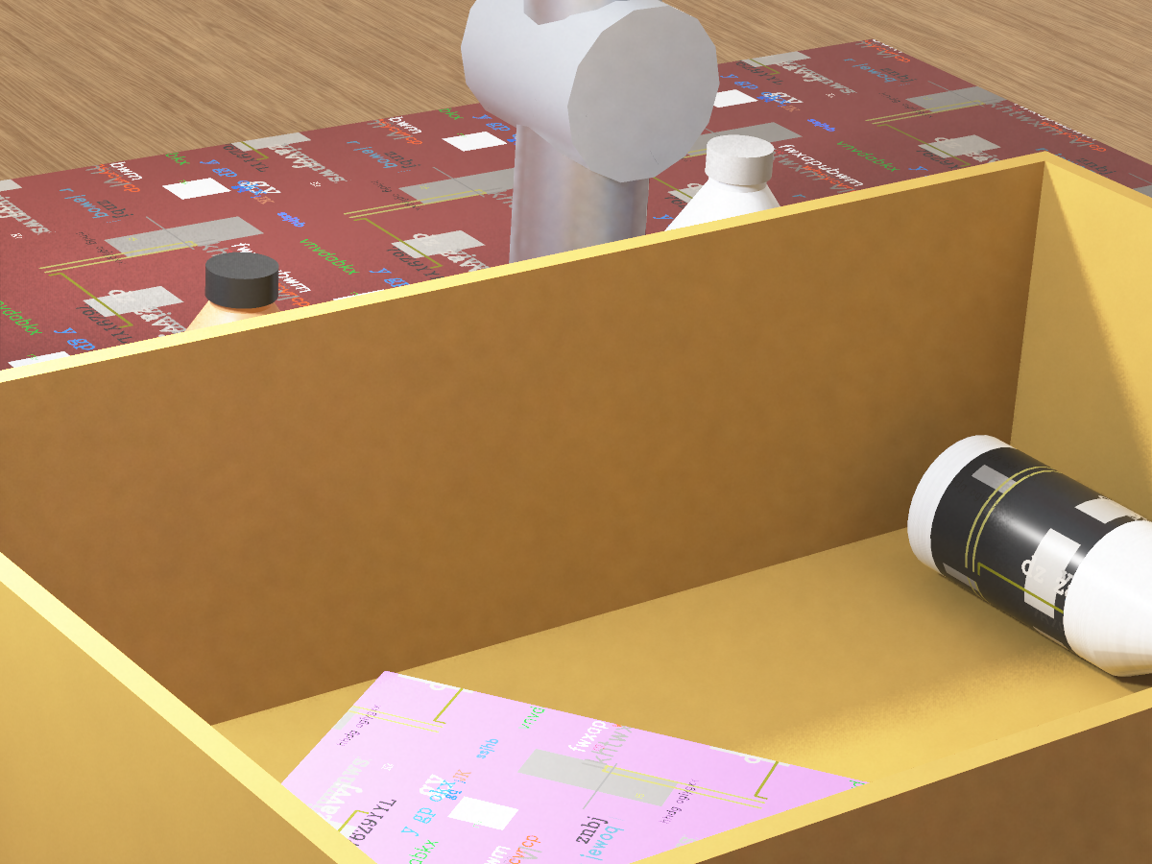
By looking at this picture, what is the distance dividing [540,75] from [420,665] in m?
0.315

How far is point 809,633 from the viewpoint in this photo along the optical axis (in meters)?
1.470

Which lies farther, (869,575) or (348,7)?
(348,7)

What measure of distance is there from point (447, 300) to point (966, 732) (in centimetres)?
27.4

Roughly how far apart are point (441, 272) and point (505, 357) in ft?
1.469

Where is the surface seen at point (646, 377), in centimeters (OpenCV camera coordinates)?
(2.9, -2.3, 143.8)

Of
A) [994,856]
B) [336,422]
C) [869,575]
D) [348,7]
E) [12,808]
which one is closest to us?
[994,856]

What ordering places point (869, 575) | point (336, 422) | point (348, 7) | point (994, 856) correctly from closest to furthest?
point (994, 856), point (336, 422), point (869, 575), point (348, 7)

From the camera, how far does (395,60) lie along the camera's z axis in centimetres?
450.9

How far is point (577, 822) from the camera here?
1.202m

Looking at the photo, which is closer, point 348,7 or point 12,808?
point 12,808

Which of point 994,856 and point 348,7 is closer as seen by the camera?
point 994,856

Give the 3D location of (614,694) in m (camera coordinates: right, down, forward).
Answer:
(0.016, 0.107, 1.410)

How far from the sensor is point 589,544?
4.772 ft

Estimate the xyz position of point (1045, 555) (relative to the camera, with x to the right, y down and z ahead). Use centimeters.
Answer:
(19.6, 5.1, 144.3)

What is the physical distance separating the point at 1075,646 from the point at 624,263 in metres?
0.248

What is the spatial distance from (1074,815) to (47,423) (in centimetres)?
41.7

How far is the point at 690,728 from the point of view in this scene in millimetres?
1388

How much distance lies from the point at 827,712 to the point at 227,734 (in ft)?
0.800

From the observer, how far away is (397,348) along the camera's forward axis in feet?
4.436

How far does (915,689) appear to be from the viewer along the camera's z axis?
1429 millimetres

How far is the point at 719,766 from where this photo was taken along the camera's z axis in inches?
48.95

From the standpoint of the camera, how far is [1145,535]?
4.687 feet
